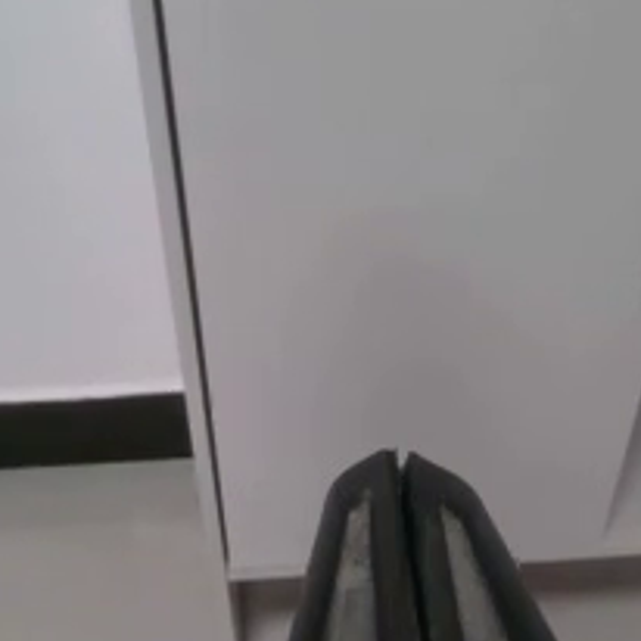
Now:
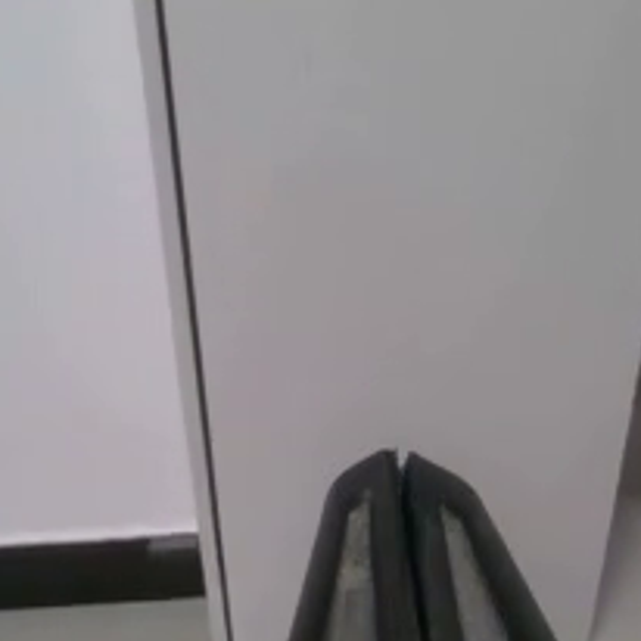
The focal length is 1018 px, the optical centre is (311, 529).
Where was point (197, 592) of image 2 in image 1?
[185, 454]
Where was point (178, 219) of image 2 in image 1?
[157, 51]
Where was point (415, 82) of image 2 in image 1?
out of view
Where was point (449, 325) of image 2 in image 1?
[473, 182]
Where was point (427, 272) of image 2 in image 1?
[451, 119]
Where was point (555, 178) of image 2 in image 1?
[608, 6]
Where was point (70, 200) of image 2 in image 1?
[33, 14]
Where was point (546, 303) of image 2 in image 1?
[586, 157]
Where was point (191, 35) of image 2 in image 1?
out of view
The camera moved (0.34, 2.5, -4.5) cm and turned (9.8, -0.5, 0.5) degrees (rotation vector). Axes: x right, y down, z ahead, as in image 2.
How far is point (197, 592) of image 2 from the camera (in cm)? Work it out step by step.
Same point in image 1: (185, 454)
Lens distortion: small
Without the rotation = (185, 454) rotated by (-9.8, 0.5, -0.5) degrees = (194, 630)
Parallax in y = 630 - 592 = 38 px
Pixels from centre = 630 - 529 = 101 px
Depth = (focal length * move down - pixels from centre * move ahead) / parallax = (1018 * 2.5 - 101 * (-4.5)) / 38 = (2545 - (-454.5)) / 38 = 2999.5 / 38 = 78.9 cm
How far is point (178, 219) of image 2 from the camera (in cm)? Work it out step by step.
Same point in image 1: (157, 51)
Lens distortion: small
Without the rotation = (157, 51) rotated by (-9.8, 0.5, -0.5) degrees = (172, 251)
Parallax in y = 251 - 219 = 32 px
Pixels from centre = 251 - 529 = -278 px
Depth = (focal length * move down - pixels from centre * move ahead) / parallax = (1018 * 2.5 - (-278) * (-4.5)) / 32 = (2545 - 1251) / 32 = 1294 / 32 = 40.4 cm
